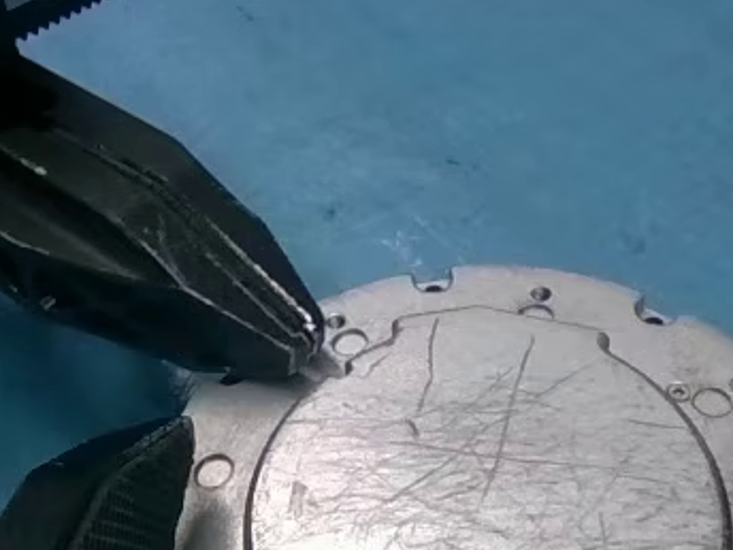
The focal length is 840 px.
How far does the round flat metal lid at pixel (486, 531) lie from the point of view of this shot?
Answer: 0.090 metres
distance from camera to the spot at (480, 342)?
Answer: 0.108 metres
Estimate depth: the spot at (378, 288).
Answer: 0.119 metres
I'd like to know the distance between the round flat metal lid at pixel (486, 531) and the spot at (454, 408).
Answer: 0.017 metres
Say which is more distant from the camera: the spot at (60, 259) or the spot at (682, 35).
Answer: The spot at (682, 35)
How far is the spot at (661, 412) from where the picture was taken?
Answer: 0.098 metres
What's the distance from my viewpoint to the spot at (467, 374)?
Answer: 0.105 metres
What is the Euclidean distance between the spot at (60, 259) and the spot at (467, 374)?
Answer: 0.055 metres
